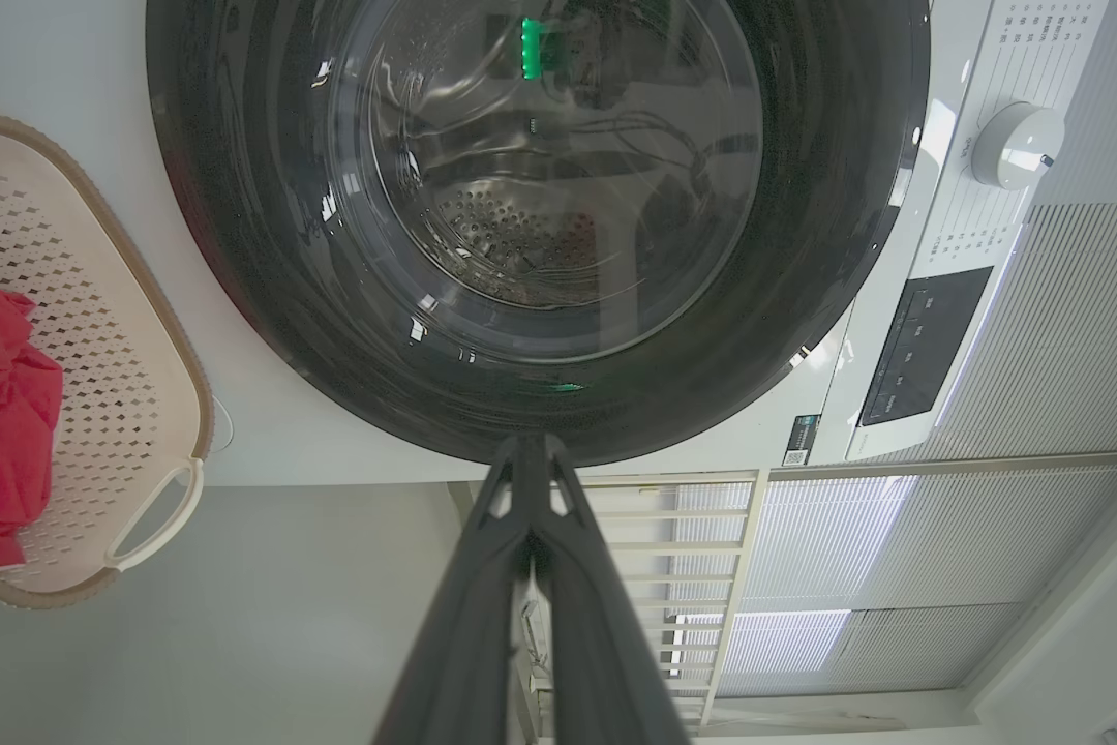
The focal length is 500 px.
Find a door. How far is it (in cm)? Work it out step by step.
Position in the image: (847, 206)
Opposite edges: (191, 232), (888, 232)
Span in pixels = 888 - 191 = 697 px
Actual span: about 48.8 cm
Distance from the camera = focal length * actual span / span in pixels = 500 * 48.8 / 697 = 35.0 cm
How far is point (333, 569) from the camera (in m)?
0.905
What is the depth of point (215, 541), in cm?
61.8
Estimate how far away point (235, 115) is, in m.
0.310
